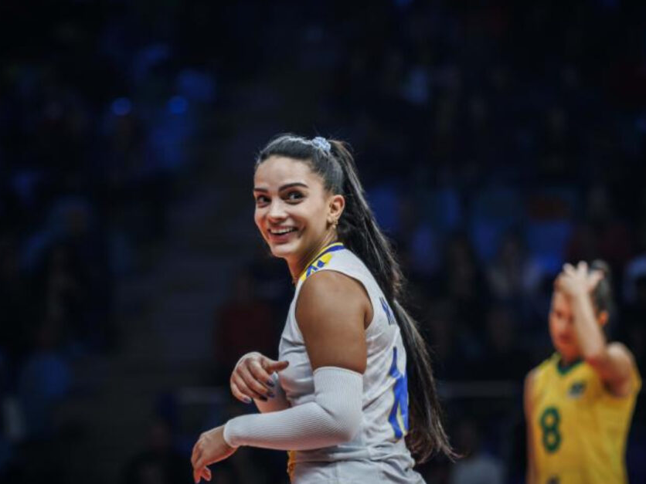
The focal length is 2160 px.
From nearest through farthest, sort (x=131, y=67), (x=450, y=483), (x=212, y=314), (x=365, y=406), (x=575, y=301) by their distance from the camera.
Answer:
(x=365, y=406)
(x=575, y=301)
(x=450, y=483)
(x=212, y=314)
(x=131, y=67)

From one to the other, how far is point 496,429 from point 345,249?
29.4 ft

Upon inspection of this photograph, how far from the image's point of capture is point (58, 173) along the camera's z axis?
65.3 feet

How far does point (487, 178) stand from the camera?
1896cm

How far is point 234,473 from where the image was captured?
1396 cm

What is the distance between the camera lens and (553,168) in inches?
741

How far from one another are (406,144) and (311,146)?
1417cm

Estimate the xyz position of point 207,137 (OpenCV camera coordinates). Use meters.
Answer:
(-1.24, -1.12, 23.15)

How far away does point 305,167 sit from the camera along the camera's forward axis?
5.62 meters

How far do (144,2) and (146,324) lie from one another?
25.7 ft

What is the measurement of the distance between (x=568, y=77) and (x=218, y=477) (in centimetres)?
836

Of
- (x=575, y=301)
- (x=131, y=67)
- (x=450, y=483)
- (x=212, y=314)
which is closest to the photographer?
(x=575, y=301)

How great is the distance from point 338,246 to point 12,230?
13621mm

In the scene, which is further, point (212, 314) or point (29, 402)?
point (212, 314)

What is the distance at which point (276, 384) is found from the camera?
5.50 m

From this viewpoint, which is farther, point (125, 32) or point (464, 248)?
point (125, 32)

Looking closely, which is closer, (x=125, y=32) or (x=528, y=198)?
(x=528, y=198)

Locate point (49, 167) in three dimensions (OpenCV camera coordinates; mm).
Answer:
(-2556, -701, 20184)

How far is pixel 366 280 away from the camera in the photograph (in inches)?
215

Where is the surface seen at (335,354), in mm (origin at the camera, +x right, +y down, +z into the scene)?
(30, 267, 5109)

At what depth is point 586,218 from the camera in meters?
17.9

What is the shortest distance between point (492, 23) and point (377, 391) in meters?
17.2

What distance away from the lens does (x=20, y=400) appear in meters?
16.2
